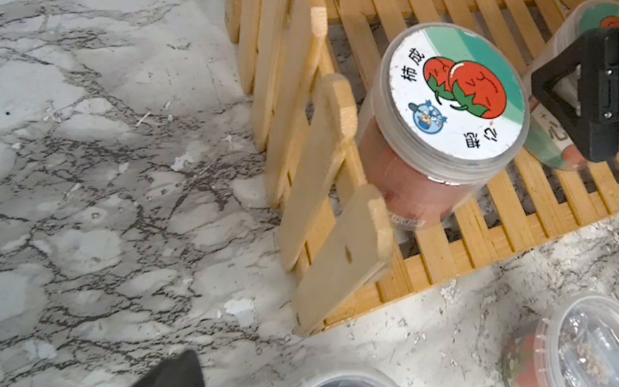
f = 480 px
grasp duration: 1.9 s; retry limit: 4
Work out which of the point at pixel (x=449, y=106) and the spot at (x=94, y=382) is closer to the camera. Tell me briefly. The point at pixel (x=449, y=106).
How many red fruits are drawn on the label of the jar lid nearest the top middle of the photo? Two
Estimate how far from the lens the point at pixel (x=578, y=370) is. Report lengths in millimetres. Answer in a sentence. It's roughly 240 mm from the lens.
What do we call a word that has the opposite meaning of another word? It is called an antonym.
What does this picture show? Plastic jars sit on and around a slatted wooden rack on a marble-patterned surface, with parts of a black gripper at the edges.
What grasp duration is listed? 1.9 s
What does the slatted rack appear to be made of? Wood
